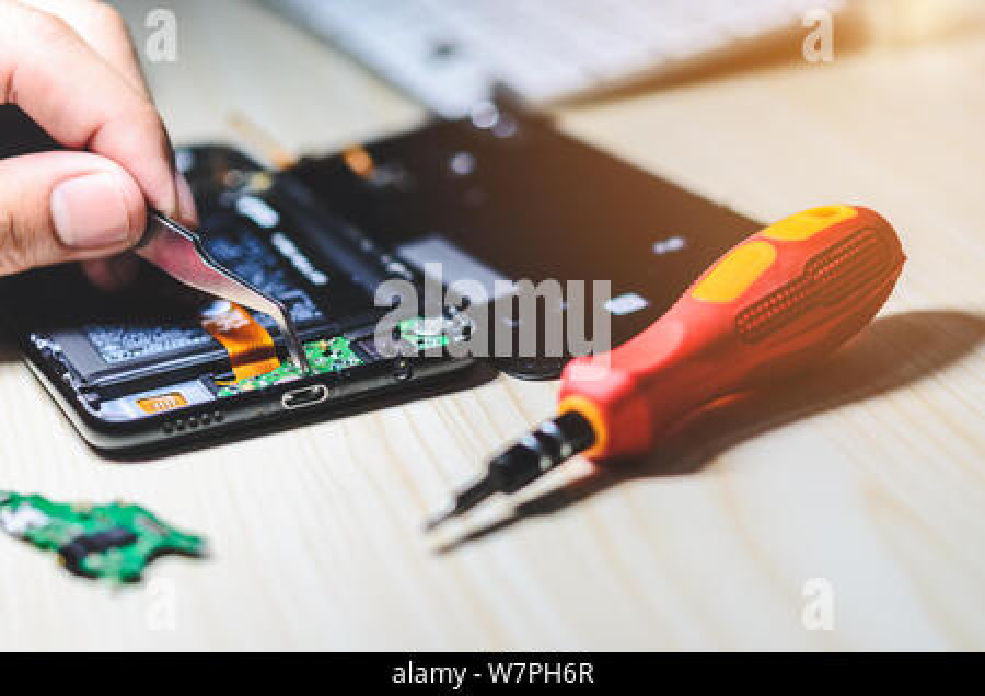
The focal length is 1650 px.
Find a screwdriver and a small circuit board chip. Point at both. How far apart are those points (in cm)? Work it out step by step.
Screwdriver: at (712, 342), depth ~ 36.0 cm
Small circuit board chip: at (338, 357), depth ~ 38.4 cm
Gap in the image plane ~ 8.4 cm
Depth gap = 38.4 - 36.0 = 2.4 cm
Distance = sqrt(gap in the image plane**2 + depth gap**2) = sqrt(8.4**2 + 2.4**2) = 8.7 cm
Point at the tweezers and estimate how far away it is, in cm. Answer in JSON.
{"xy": [213, 276], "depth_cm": 39.1}
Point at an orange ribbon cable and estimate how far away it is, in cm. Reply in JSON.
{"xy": [241, 340], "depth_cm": 38.4}
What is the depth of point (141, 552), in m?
0.335
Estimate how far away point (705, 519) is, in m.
0.344
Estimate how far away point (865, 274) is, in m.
0.374
